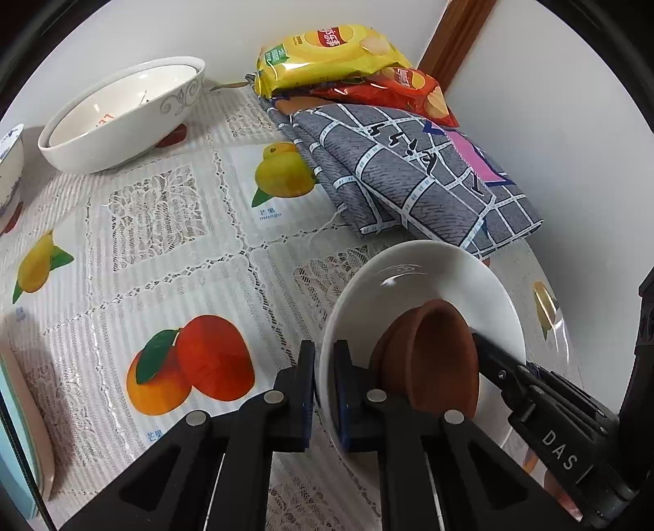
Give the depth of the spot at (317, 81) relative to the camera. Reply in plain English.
The spot at (317, 81) has a depth from the camera of 22.7 centimetres.

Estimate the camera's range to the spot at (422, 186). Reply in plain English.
The z-distance from the camera to the spot at (422, 186) is 14.0 centimetres.

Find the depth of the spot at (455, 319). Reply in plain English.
In camera coordinates, the spot at (455, 319) has a depth of 11.6 centimetres.

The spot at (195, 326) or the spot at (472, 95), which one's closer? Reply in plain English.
Comparing the spot at (472, 95) and the spot at (195, 326), the smaller distance from the camera belongs to the spot at (195, 326).

